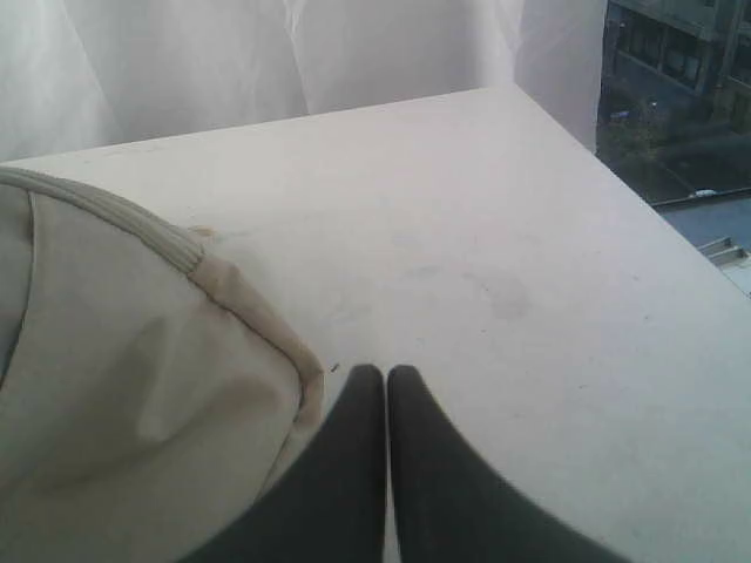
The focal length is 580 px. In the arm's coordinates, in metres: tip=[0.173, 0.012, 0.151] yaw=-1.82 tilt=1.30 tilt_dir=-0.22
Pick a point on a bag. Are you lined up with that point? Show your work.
Bag: pixel (160, 393)
Going straight down, the gripper lands: below the picture
Offset right in the picture ≈ -0.101 m
Offset up in the picture ≈ 0.090 m
Picture right, in the arm's axes = (cos(yaw), sin(yaw)) = (cos(-1.82), sin(-1.82)) = (-0.247, -0.969)
Picture up, in the arm's axes = (-sin(yaw), cos(yaw)) = (0.969, -0.247)
Move = offset right × picture right + offset up × picture up = -0.101 × (-0.247, -0.969) + 0.090 × (0.969, -0.247) = (0.112, 0.076) m
Goal = tip + move = (0.173, 0.012) + (0.112, 0.076) = (0.285, 0.088) m
Length of the move = √(0.112² + 0.076²) = 0.135 m
Lined up (within 0.02 m)? 0.135 ≥ 0.02, so no
